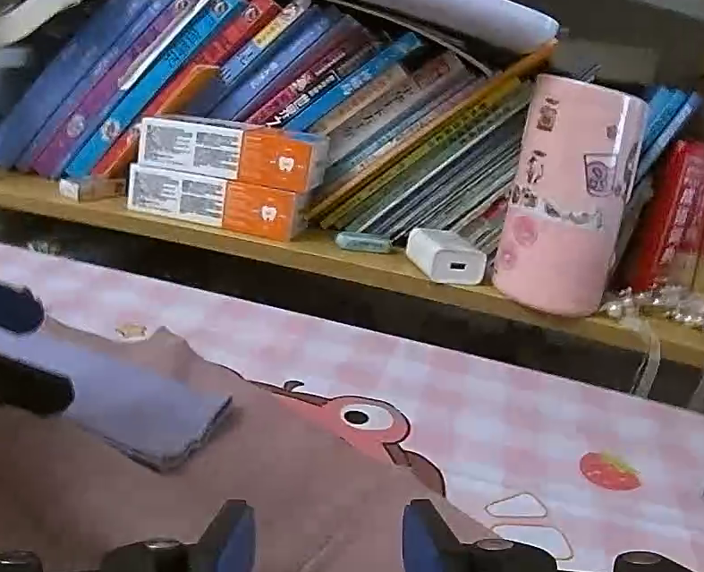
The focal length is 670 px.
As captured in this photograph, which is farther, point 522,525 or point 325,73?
point 325,73

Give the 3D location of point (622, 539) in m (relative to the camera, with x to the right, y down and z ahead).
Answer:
(0.133, 0.119, 0.289)

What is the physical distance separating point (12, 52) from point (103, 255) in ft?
0.776

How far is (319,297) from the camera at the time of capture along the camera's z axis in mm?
530

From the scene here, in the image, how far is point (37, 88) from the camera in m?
0.592

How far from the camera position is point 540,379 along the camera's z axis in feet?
1.476

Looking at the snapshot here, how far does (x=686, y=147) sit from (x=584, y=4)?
6.33 inches

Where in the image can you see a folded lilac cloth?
(160, 405)

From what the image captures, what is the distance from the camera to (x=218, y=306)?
47.6 centimetres

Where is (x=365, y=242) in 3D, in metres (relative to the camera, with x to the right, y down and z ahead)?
(0.010, -0.034, 0.524)

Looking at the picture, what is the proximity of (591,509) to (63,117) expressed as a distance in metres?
0.561

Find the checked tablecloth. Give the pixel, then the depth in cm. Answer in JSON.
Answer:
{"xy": [527, 405], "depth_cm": 41.0}

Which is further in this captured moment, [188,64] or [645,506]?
[188,64]

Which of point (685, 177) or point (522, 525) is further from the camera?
point (685, 177)

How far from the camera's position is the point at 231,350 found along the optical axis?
41.5 cm

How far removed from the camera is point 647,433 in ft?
1.308

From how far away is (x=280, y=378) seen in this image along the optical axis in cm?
39.1

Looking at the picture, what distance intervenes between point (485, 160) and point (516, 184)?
6.0cm

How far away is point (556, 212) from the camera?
1.454 feet
